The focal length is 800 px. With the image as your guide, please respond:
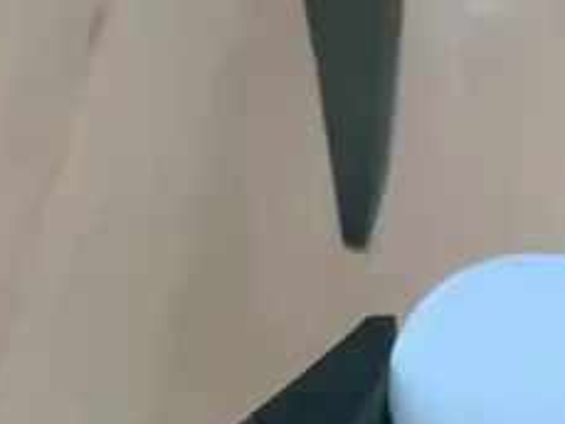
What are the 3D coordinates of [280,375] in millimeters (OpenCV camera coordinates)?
(0, 52, 258)

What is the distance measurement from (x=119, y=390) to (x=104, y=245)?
1.98 inches

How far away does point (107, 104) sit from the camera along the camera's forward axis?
0.306 m

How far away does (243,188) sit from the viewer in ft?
0.955

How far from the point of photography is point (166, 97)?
12.16 inches

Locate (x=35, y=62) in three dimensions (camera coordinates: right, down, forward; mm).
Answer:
(-86, -54, 314)

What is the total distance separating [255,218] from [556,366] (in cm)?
20.5

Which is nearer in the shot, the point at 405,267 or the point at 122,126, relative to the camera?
the point at 405,267

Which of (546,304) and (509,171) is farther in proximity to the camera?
(509,171)

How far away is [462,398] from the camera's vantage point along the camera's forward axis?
0.277 feet

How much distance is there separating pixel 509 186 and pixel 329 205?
0.069 metres

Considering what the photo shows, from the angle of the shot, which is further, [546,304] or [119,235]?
[119,235]

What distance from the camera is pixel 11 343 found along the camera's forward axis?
262 mm

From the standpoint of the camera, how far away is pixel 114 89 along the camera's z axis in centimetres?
30.9

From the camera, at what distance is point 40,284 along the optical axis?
0.893ft

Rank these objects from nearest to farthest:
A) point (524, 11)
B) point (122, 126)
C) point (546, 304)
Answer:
point (546, 304)
point (122, 126)
point (524, 11)

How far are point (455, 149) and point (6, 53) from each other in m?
0.167

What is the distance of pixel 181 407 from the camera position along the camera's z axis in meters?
0.253

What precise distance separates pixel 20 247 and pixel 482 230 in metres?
0.155

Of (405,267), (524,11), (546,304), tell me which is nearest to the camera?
(546,304)

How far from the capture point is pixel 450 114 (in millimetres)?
310

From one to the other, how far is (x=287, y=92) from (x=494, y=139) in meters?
0.082

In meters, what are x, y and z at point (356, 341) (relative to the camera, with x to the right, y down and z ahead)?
(0.009, 0.016, 0.099)
